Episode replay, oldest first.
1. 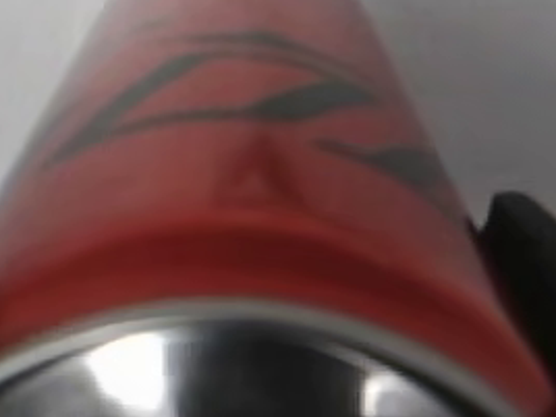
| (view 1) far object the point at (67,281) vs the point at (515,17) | point at (515,17) |
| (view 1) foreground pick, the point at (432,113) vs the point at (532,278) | point at (532,278) |
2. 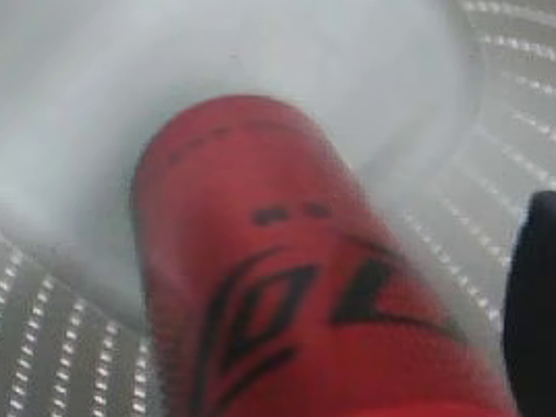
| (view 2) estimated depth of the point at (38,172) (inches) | 11 |
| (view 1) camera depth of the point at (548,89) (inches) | 8 |
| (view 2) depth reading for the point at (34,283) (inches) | 11 |
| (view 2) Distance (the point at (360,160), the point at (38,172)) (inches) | 3 |
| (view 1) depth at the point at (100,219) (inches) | 3 |
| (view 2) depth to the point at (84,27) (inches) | 10 |
